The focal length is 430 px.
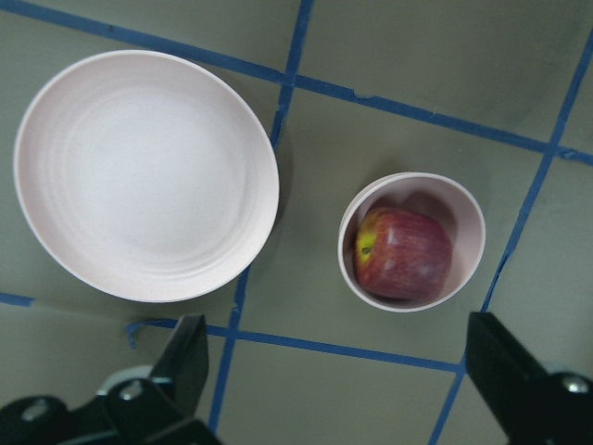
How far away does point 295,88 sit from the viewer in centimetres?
35.3

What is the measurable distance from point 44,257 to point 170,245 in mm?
109

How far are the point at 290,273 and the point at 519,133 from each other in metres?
0.24

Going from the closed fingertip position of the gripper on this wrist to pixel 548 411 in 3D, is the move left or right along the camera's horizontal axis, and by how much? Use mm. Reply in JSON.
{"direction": "right", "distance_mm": 41}

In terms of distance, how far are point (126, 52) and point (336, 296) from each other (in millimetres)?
270

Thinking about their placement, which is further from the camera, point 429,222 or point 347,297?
point 347,297

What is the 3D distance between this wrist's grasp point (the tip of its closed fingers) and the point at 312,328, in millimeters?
271

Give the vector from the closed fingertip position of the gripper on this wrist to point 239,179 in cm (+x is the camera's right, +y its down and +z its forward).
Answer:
(-6.6, -7.3, 20.6)

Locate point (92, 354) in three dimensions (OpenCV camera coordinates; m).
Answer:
(-0.199, 0.125, 0.405)

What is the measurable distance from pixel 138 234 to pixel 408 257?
0.23 m

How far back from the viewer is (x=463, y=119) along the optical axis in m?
0.38

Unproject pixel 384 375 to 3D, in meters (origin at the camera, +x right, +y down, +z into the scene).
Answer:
(0.083, 0.159, 0.447)

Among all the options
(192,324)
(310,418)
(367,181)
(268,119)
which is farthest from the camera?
(310,418)

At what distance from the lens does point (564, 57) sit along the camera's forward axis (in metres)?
0.37

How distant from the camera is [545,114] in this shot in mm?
381

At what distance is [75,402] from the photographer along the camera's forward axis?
1.374 ft

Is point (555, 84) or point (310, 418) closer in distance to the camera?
point (555, 84)

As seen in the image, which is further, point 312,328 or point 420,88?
point 312,328

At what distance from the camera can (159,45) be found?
33.3 cm

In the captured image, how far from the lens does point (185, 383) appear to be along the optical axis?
12.1 cm

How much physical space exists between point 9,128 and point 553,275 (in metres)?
0.51

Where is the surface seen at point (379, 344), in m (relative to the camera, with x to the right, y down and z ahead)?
(0.075, 0.124, 0.435)

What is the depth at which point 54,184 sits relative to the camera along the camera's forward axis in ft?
1.13

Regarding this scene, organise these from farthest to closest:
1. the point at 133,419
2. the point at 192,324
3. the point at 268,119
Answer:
the point at 268,119 → the point at 192,324 → the point at 133,419

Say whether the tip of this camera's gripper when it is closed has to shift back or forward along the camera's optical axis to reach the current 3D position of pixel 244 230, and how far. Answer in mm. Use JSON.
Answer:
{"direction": "forward", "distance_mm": 214}

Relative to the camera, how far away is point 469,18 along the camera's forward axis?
13.77 inches

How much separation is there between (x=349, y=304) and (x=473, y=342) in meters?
0.28
